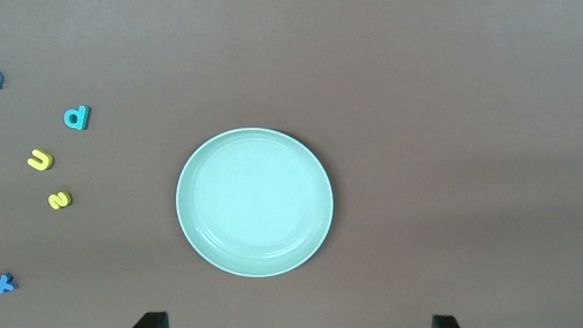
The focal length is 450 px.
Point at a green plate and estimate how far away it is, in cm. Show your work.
Location: (254, 201)
Opposite edges: (176, 202), (334, 202)
Size in the image = 334 - 176 = 158 px
Real size ~ 20.0 cm
Depth = focal length * real size / size in the image = 450 * 20.0 / 158 = 57.0 cm
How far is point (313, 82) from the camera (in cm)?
55.6
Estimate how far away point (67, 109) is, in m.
0.564
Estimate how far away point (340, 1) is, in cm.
53.6
